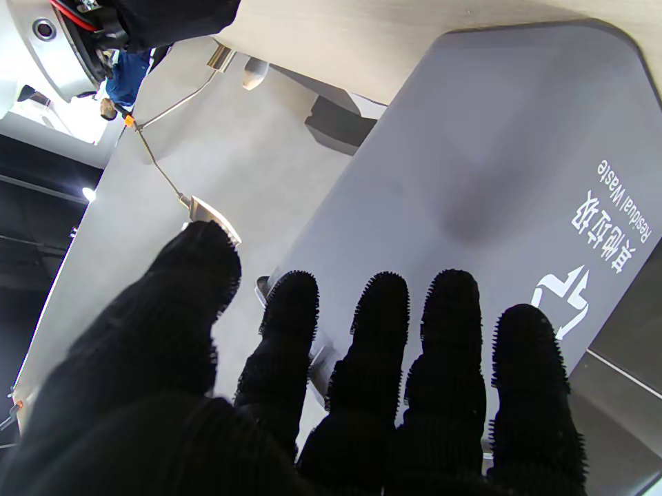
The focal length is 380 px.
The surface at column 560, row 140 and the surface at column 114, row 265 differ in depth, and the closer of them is the surface at column 560, row 140.
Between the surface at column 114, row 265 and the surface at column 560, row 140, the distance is 105.6 centimetres.
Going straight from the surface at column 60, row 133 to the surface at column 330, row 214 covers 637.5 centimetres.
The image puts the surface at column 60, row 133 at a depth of 520.2 centimetres.
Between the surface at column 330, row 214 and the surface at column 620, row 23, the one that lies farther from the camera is the surface at column 330, row 214.
